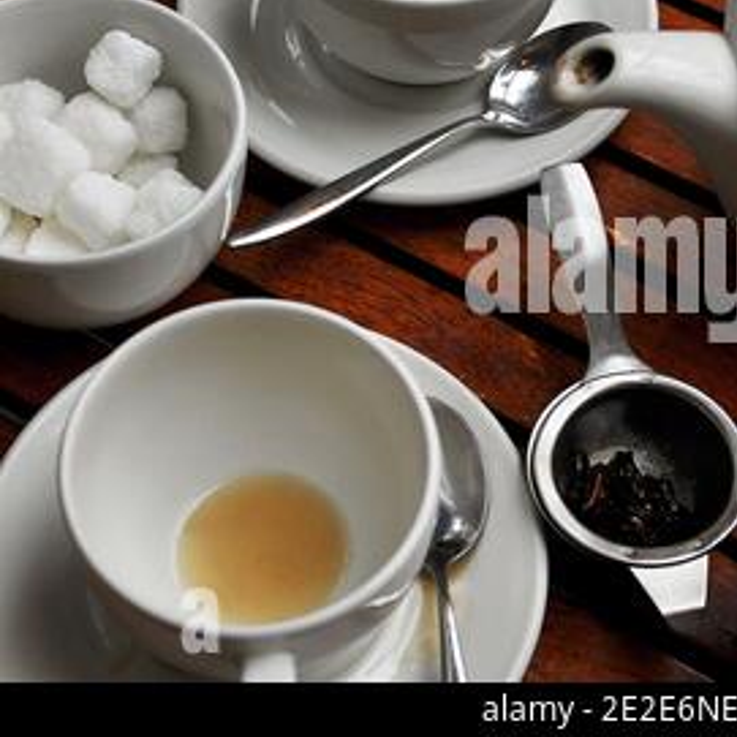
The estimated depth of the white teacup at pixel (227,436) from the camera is 687 millimeters.
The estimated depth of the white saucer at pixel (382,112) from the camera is 769 millimeters.
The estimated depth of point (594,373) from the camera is 713 millimeters.
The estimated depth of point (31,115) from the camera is 719 millimeters.
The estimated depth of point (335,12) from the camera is 734 millimeters.
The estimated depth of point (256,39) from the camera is 779 millimeters.
